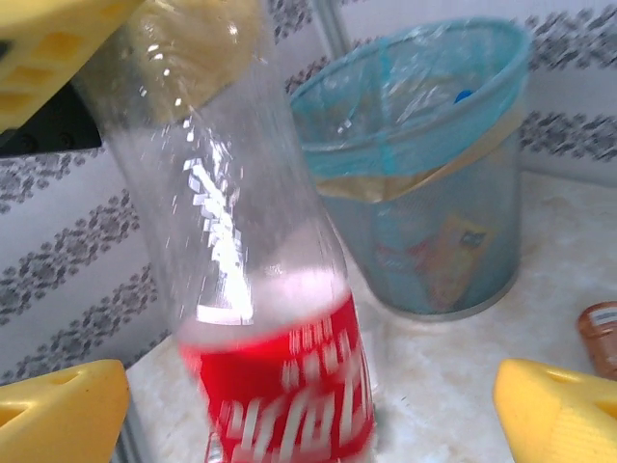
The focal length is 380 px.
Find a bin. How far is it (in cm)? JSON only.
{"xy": [415, 154], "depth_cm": 31.0}
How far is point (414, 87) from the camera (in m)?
0.495
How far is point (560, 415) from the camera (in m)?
0.072
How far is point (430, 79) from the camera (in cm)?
48.0
